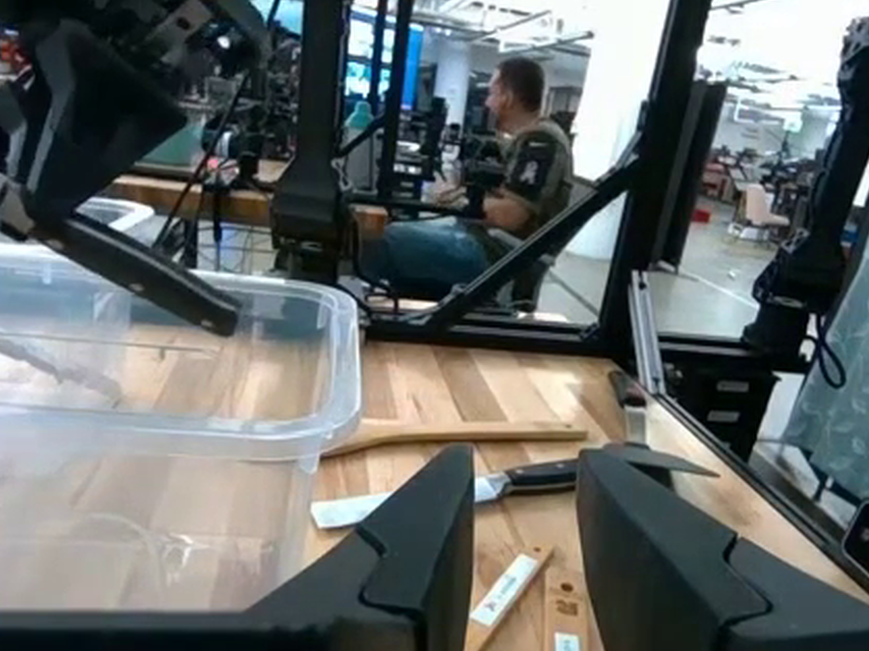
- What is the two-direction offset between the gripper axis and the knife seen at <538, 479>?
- right by 38 millimeters; down by 190 millimeters
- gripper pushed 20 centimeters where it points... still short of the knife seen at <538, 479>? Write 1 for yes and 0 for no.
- 1
